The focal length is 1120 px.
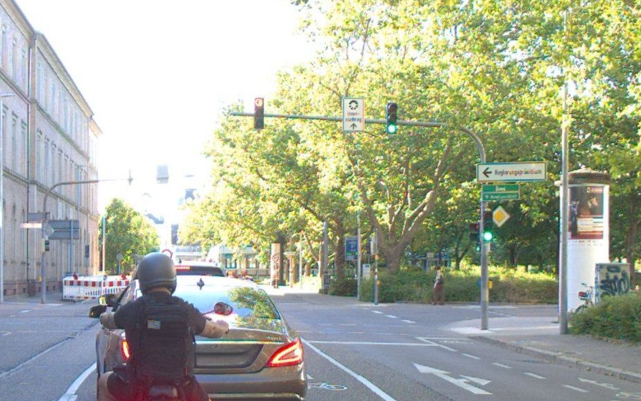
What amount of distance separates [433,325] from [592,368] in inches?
531

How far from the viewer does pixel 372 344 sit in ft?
78.4

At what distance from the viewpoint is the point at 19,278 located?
56.0 meters

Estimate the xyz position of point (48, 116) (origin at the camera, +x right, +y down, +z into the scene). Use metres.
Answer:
(-15.90, -4.68, 64.64)

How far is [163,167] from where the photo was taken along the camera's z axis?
2035 inches

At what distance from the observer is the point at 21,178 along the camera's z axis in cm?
5611

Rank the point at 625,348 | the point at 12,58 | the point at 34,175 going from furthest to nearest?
the point at 34,175 → the point at 12,58 → the point at 625,348

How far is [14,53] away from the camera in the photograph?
55.7 meters

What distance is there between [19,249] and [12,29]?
34.6 feet

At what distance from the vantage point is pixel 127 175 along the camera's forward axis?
169 feet

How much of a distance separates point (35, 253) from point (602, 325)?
40.2 metres

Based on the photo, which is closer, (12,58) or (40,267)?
(12,58)

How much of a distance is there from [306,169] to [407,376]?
5370 cm

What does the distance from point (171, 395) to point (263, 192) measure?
71.7 meters

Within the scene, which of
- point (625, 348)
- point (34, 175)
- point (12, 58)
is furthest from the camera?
point (34, 175)

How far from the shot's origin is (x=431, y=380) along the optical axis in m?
16.2

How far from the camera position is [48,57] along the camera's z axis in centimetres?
6446

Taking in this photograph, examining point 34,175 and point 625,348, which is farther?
point 34,175

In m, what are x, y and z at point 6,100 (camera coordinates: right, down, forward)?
(-14.96, -4.58, 52.64)

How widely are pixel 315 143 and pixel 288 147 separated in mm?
12097

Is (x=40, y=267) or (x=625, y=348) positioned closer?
(x=625, y=348)

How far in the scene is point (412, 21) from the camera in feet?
88.7

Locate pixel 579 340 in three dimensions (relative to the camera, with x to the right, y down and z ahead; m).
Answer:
(5.57, 2.89, 24.69)
